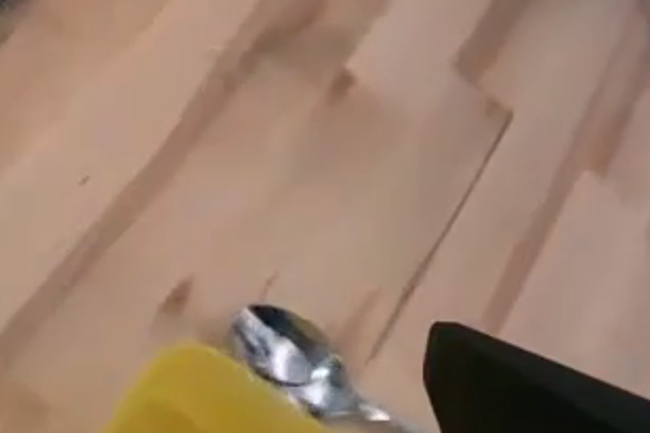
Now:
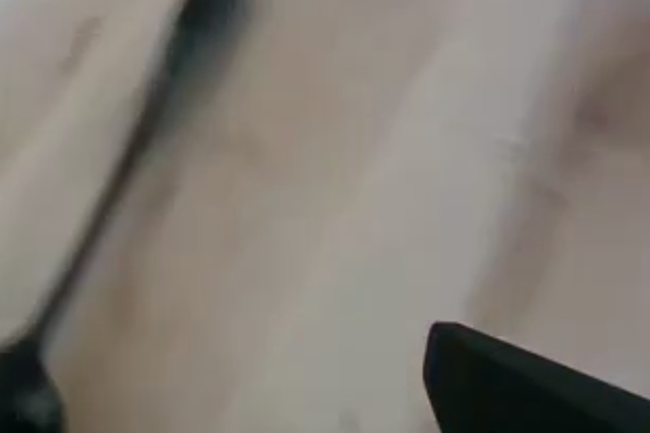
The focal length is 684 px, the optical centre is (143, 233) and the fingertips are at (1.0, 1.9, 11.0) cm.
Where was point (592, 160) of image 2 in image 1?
[258, 69]
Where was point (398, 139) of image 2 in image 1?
[148, 36]
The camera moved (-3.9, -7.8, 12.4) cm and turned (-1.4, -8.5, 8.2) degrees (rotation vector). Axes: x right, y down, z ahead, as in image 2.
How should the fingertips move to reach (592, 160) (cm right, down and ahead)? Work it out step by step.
In image 1: (258, 69)
Lens distortion: small
Corrected for the turn = (258, 69) rotated by (1.4, 8.5, -8.2) degrees = (339, 22)
Parallax in x = 339 - 592 = -253 px
Pixels from centre = 339 - 143 = 196 px
Depth = (focal length * move right - pixels from centre * move ahead) / parallax = (684 * (-3.9) - 196 * 12.4) / (-253) = (-2667.6 - 2430.4) / (-253) = -5098 / (-253) = 20.2 cm
Right of the camera = (x - centre x) * depth / focal length = (592 - 143) * 20.2 / 684 = 13.3 cm
Down from the camera = (y - centre y) * depth / focal length = (160 - 233) * 20.2 / 684 = -2.2 cm
From the fingertips = (right, down, depth) - fingertips = (13.3, -2.2, 20.2) - (1.0, 1.9, 11.0) = (12.3, -4.1, 9.2) cm
Between the fingers? no
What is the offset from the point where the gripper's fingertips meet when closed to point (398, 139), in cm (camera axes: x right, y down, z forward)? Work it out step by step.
In image 1: (148, 36)
Lens distortion: small
Corrected for the turn = (148, 36) rotated by (1.4, 8.5, -8.2) degrees = (220, 10)
Parallax in x = 220 - 398 = -178 px
Pixels from centre = 220 - 143 = 77 px
Depth = (focal length * move right - pixels from centre * move ahead) / parallax = (684 * (-3.9) - 77 * 12.4) / (-178) = (-2667.6 - 954.8) / (-178) = -3622.4 / (-178) = 20.4 cm
Right of the camera = (x - centre x) * depth / focal length = (398 - 143) * 20.4 / 684 = 7.6 cm
Down from the camera = (y - centre y) * depth / focal length = (139 - 233) * 20.4 / 684 = -2.8 cm
From the fingertips = (right, down, depth) - fingertips = (7.6, -2.8, 20.4) - (1.0, 1.9, 11.0) = (6.6, -4.7, 9.4) cm
Between the fingers? no
